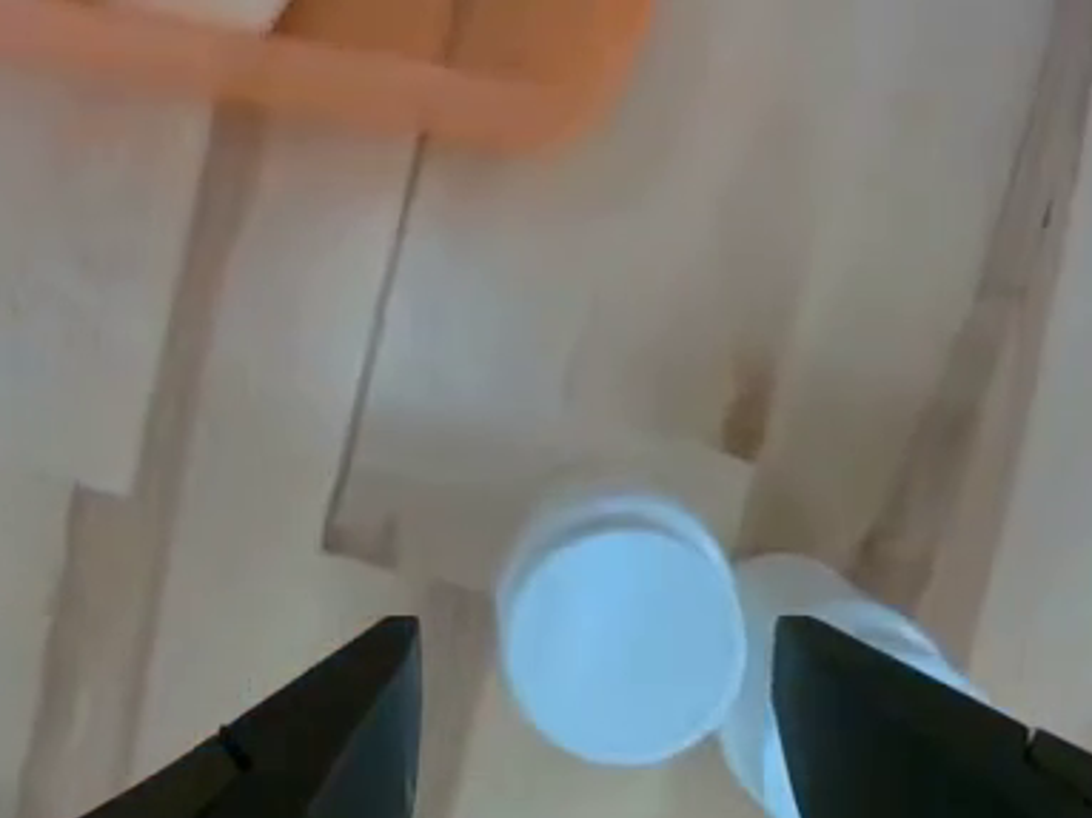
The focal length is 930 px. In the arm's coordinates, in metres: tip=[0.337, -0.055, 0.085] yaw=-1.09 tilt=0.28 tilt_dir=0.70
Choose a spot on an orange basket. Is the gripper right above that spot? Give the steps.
Orange basket: pixel (488, 72)
Going straight down, the gripper lands at: (614, 620)
Gap right in the picture ≈ -0.026 m
Gap up in the picture ≈ 0.102 m
Picture right, in the arm's axes = (cos(yaw), sin(yaw)) = (cos(-1.09), sin(-1.09)) = (0.462, -0.887)
Picture up, in the arm's axes = (-sin(yaw), cos(yaw)) = (0.887, 0.462)
Move = gap right × picture right + gap up × picture up = -0.026 × (0.462, -0.887) + 0.102 × (0.887, 0.462) = (0.078, 0.070) m
Target = tip + move = (0.337, -0.055) + (0.078, 0.070) = (0.415, 0.015) m
Distance to move = √(0.078² + 0.070²) = 0.105 m
Lined up (within 0.02 m)? 0.105 ≥ 0.02, so no
